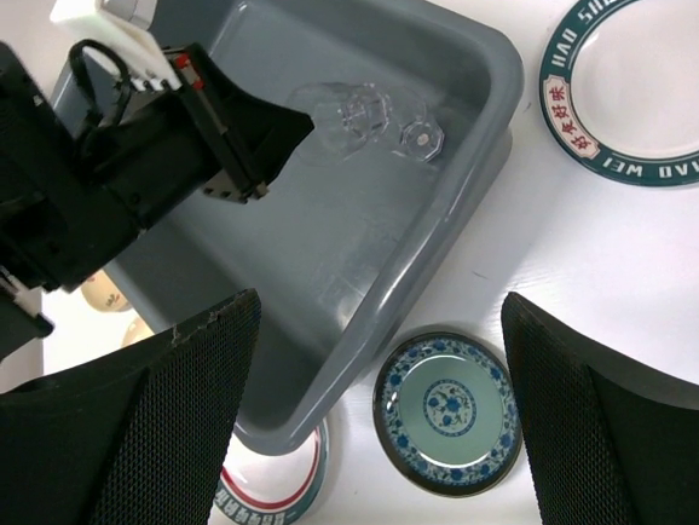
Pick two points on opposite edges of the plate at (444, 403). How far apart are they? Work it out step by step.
Real span ~ 15.0 cm
Opposite edges: (425, 334), (465, 495)
Span in the image = sqrt((465 - 425)**2 + (495 - 334)**2) = 166 px
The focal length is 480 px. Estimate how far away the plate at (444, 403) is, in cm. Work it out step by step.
Depth = focal length * real span / span in the image = 480 * 15.0 / 166 = 43.4 cm
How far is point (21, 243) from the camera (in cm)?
21.5
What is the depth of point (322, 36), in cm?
57.0
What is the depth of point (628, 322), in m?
0.40
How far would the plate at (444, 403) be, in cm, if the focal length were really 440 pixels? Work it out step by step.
Depth = focal length * real span / span in the image = 440 * 15.0 / 166 = 39.8 cm
